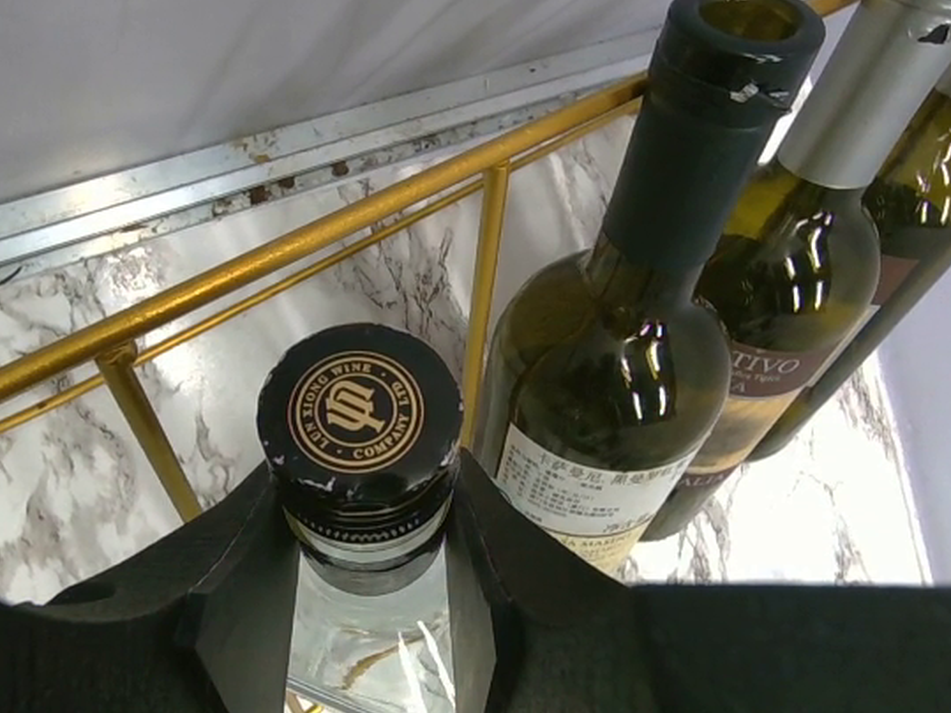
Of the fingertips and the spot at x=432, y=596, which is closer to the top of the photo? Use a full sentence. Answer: The fingertips are closer to the top edge than the spot at x=432, y=596.
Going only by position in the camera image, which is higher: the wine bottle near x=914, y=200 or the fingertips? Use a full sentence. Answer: The wine bottle near x=914, y=200 is higher in the camera image.
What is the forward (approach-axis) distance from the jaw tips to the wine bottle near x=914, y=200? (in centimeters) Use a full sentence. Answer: Counting only the direction the gripper points, the wine bottle near x=914, y=200 is ahead of the jaw tips by 13.8 cm.
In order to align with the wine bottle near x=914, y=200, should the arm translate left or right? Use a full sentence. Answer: Relative to my fingers, the wine bottle near x=914, y=200 is on my right.
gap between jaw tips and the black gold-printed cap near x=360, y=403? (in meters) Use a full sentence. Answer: The separation between the fingertips and the black gold-printed cap near x=360, y=403 measures 0.047 m.
